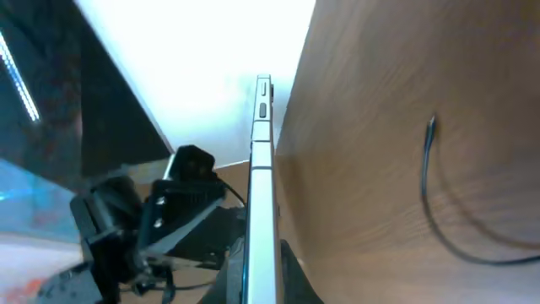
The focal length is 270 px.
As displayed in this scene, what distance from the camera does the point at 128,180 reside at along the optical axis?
0.339 meters

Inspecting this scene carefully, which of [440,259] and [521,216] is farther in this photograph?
[440,259]

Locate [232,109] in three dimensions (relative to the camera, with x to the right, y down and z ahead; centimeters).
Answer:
(-9.7, -11.5, 76.1)

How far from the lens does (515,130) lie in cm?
20.3

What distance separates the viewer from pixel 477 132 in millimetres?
232

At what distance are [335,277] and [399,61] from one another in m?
0.530

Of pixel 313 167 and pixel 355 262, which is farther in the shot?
pixel 313 167

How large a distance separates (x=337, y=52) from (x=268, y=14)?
0.154 meters

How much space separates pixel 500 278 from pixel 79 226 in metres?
0.428

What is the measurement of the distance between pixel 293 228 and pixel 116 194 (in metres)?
0.771

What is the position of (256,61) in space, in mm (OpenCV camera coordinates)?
(-23, -199, 608)

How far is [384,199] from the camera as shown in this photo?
0.391 m

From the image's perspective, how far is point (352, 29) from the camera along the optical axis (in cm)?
39.4

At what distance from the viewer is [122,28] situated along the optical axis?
0.466 meters

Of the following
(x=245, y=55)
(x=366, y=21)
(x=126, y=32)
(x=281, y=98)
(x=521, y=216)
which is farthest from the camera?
(x=281, y=98)

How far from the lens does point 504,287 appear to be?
0.769 ft

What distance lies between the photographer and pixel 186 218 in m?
0.231
